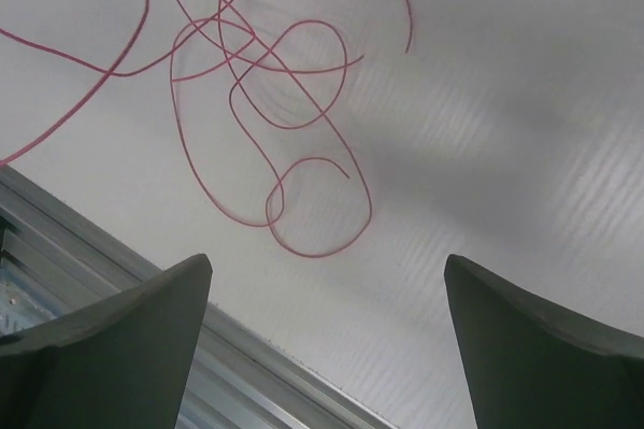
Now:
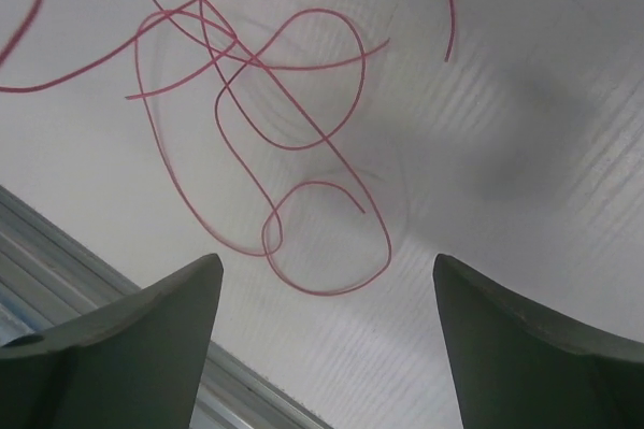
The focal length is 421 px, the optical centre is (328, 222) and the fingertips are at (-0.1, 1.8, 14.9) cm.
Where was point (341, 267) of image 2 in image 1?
[332, 230]
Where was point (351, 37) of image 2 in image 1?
[336, 40]
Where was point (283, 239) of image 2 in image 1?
[283, 209]
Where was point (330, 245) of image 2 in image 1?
[323, 212]
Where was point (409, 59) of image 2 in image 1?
[380, 58]
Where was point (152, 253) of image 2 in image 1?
[168, 234]
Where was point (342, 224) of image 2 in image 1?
[333, 194]
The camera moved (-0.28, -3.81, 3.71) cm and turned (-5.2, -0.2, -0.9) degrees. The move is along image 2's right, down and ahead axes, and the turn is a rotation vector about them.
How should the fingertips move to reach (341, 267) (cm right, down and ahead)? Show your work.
Match in image 1: (332, 230)
Lens distortion: small
Corrected for the turn = (332, 230) rotated by (5.2, 0.2, 0.9) degrees = (334, 192)
Shift in y = 192 - 267 = -75 px
Pixels from centre = 192 - 222 = -30 px
Depth = (focal length * move down - pixels from centre * move ahead) / shift = (421 * (-3.81) - (-30) * 3.71) / (-75) = (-1604.01 - (-111.3)) / (-75) = -1492.71 / (-75) = 19.9 cm
Right of the camera = (x - centre x) * depth / focal length = (341 - 328) * 19.9 / 421 = 0.6 cm
Down from the camera = (y - centre y) * depth / focal length = (267 - 222) * 19.9 / 421 = 2.1 cm
From the fingertips = (right, down, depth) - fingertips = (0.6, 2.1, 19.9) - (-0.1, 1.8, 14.9) = (0.7, 0.3, 5.0) cm
Would the fingertips close on that exact spot? no
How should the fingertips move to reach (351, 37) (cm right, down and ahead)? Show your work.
Match in image 1: (336, 40)
Lens distortion: small
Corrected for the turn = (336, 40) rotated by (5.2, 0.2, 0.9) degrees = (341, -7)
Shift in y = -7 - 37 = -44 px
Pixels from centre = -7 - 222 = -229 px
Depth = (focal length * move down - pixels from centre * move ahead) / shift = (421 * (-3.81) - (-229) * 3.71) / (-44) = (-1604.01 - (-849.59)) / (-44) = -754.42 / (-44) = 17.1 cm
Right of the camera = (x - centre x) * depth / focal length = (351 - 328) * 17.1 / 421 = 0.9 cm
Down from the camera = (y - centre y) * depth / focal length = (37 - 222) * 17.1 / 421 = -7.5 cm
From the fingertips = (right, down, depth) - fingertips = (0.9, -7.5, 17.1) - (-0.1, 1.8, 14.9) = (1.0, -9.3, 2.2) cm
Would the fingertips close on that exact spot? no
